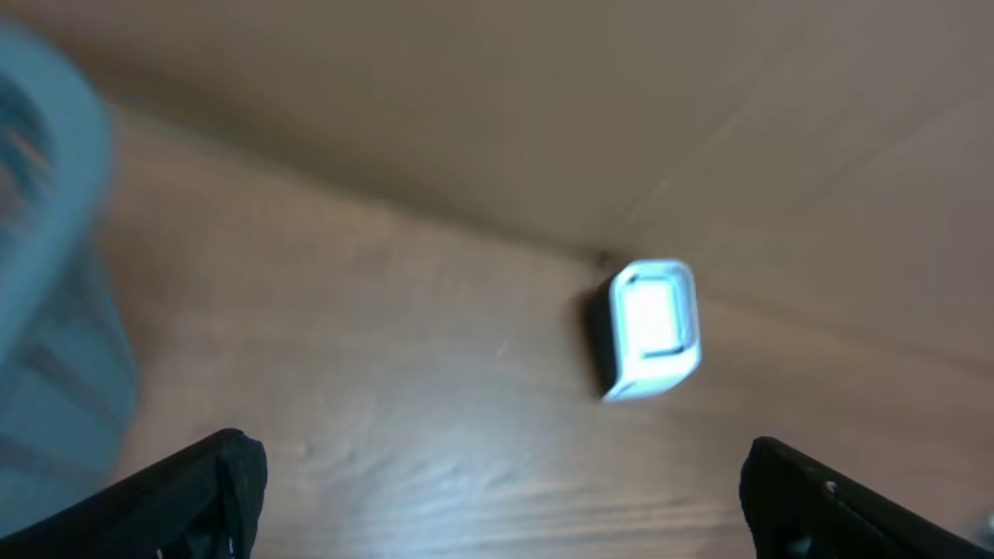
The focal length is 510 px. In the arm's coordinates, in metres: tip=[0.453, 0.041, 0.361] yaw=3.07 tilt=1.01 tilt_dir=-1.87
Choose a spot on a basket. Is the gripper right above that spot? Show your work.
Basket: at (67, 359)
Going straight down, the gripper lands at: (339, 538)
Gap right in the picture ~ -0.156 m
Gap up in the picture ~ 0.070 m
Picture right, in the arm's axes = (cos(yaw), sin(yaw)) = (cos(3.07), sin(3.07)) = (-0.997, 0.072)
Picture up, in the arm's axes = (-sin(yaw), cos(yaw)) = (-0.072, -0.997)
Move = gap right * picture right + gap up * picture up = -0.156 * (-0.997, 0.072) + 0.070 * (-0.072, -0.997) = (0.150, -0.081) m
Target = tip + move = (0.453, 0.041) + (0.150, -0.081) = (0.603, -0.040) m
Distance to move = sqrt(0.150**2 + (-0.081)**2) = 0.170 m
Lined up (within 0.02 m)? 0.170 >= 0.02, so no
